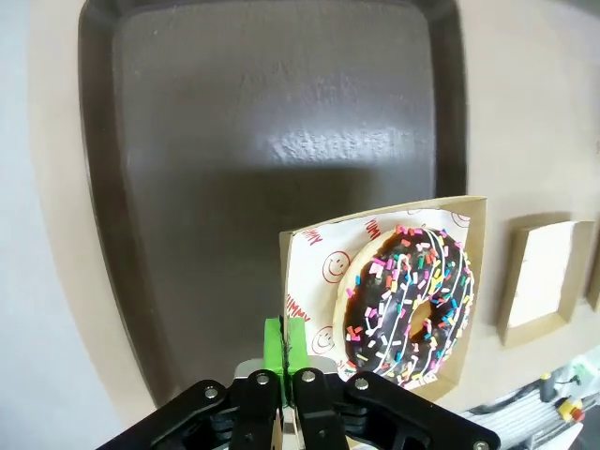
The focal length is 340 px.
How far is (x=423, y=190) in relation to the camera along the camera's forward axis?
0.886 ft

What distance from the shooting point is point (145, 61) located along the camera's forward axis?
8.28 inches

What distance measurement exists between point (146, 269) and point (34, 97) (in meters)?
0.177

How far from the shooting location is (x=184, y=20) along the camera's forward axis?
20.5cm

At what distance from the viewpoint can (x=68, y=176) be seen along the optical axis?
0.735 ft

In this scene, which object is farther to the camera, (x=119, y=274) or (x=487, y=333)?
(x=487, y=333)

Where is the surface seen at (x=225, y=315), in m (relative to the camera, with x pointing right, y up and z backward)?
(-0.062, -0.073, -0.277)

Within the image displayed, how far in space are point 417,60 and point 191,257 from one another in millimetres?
240

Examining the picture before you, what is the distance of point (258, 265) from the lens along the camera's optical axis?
0.268 m

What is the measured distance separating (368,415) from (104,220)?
218 mm

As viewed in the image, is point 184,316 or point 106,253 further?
point 184,316

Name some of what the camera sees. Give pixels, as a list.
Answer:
- paper-lined cardboard box (315, 259)

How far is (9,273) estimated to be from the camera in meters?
0.236

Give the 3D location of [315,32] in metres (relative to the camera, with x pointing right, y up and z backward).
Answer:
(0.012, 0.146, -0.222)

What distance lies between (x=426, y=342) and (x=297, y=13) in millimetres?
237

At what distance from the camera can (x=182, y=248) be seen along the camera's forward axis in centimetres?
25.5

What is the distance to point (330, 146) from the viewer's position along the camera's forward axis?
0.248 meters

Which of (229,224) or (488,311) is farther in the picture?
(488,311)
